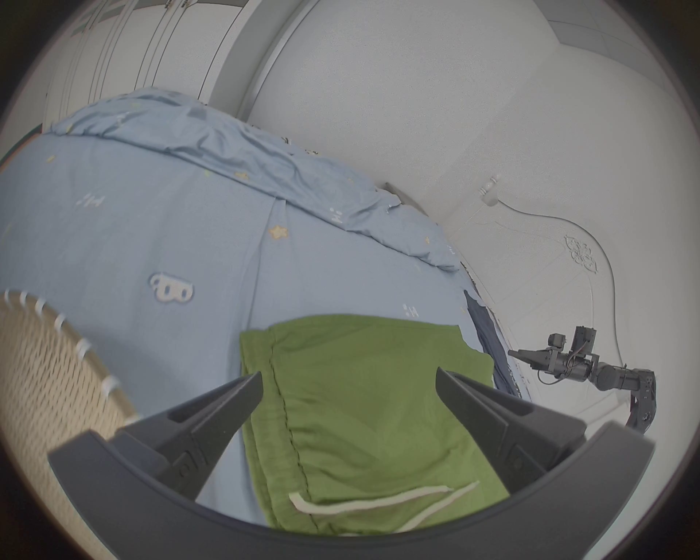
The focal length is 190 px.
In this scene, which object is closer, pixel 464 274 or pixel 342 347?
pixel 342 347

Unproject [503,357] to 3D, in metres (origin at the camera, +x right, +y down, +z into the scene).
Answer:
(0.591, 0.295, 0.570)

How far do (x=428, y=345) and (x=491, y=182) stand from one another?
126.3 centimetres

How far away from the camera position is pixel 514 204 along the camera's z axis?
830 millimetres

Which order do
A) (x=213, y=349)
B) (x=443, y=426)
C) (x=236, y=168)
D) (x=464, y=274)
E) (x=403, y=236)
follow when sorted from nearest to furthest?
(x=213, y=349) → (x=443, y=426) → (x=236, y=168) → (x=403, y=236) → (x=464, y=274)

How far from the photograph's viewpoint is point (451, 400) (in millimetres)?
74

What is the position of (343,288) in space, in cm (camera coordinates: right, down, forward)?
(-1.0, 1.4, 31.4)

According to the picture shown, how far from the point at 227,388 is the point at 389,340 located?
24.4cm

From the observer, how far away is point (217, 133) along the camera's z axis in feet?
1.01

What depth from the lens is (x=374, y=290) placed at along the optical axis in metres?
0.36

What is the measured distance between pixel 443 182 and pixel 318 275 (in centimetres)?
161.7

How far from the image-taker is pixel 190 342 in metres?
0.14

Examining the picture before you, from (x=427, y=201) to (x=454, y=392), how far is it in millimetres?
1760

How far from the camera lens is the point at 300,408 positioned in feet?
0.46

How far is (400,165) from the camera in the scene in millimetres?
1345

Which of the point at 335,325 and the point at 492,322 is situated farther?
the point at 492,322

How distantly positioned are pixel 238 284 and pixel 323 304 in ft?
0.38

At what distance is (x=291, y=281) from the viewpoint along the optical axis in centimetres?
25.9

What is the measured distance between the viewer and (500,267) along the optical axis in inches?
33.86

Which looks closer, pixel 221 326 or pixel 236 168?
pixel 221 326

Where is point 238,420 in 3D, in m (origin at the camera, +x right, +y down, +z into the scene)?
(-0.048, 0.060, 0.062)

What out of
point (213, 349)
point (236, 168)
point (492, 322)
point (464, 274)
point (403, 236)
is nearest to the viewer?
point (213, 349)

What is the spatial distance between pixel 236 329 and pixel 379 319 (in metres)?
0.21
